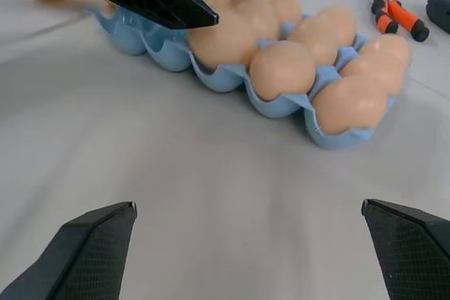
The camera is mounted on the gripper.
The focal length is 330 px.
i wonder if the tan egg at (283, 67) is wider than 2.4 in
no
